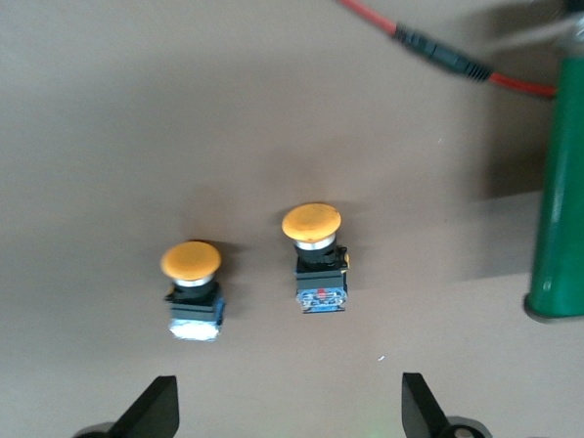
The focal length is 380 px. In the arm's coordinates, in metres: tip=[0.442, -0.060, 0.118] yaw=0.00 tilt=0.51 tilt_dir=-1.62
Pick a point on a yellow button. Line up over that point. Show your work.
Yellow button: at (192, 259)
Where the gripper would land: (302, 246)
Offset right in the image ≈ -0.080 m
Offset up in the image ≈ -0.017 m
Image right, in the arm's axes = (cos(yaw), sin(yaw)) = (cos(0.00), sin(0.00)) = (1.000, 0.000)
Image up, in the arm's axes = (-sin(yaw), cos(yaw)) = (0.000, 1.000)
Move = offset right · image right + offset up · image up = -0.080 · (1.000, 0.000) + (-0.017) · (0.000, 1.000) = (-0.080, -0.017) m
Goal = tip + move = (0.442, -0.060) + (-0.080, -0.017) = (0.362, -0.077) m
Distance to move = √((-0.080)² + (-0.017)²) = 0.082 m
Lined up before moving (within 0.02 m)? 0.082 ≥ 0.02, so no
